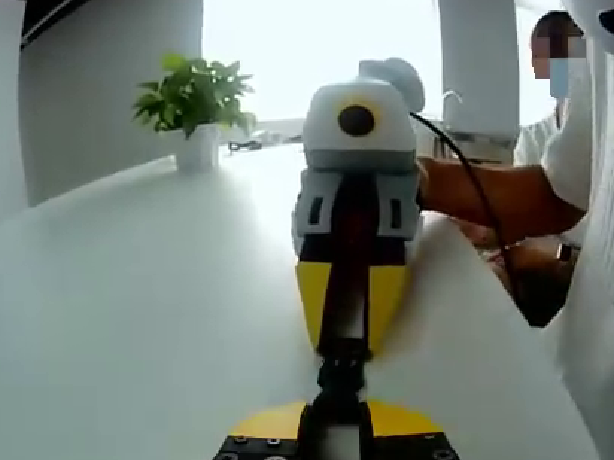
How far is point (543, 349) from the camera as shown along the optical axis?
0.139 metres

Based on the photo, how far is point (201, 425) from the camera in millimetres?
117

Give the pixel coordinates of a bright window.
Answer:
(319, 12)

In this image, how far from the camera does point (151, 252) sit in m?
0.307

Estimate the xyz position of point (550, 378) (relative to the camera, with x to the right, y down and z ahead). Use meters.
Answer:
(0.131, 0.078, 0.117)

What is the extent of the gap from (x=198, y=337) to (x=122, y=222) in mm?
338

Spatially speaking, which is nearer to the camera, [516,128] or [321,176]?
[321,176]

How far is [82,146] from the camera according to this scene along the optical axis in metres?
2.133

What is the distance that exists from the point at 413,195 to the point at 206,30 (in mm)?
2458

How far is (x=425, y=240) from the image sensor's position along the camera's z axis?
0.299 meters

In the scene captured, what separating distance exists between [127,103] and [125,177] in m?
1.633

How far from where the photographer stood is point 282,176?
63.5cm

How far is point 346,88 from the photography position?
19.0 centimetres

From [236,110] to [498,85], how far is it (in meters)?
1.840

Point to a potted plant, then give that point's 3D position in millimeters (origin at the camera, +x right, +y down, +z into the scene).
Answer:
(194,107), at (-295, -323, 744)

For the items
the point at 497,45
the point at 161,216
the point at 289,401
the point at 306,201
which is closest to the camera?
the point at 289,401

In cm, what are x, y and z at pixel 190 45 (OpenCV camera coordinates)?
(-87.1, -137.4, 191.6)

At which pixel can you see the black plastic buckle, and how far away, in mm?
(340, 375), 137 mm

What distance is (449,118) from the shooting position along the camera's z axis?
72.18 inches

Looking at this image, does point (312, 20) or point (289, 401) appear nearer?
point (289, 401)

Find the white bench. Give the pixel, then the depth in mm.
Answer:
(103, 361), 153 mm
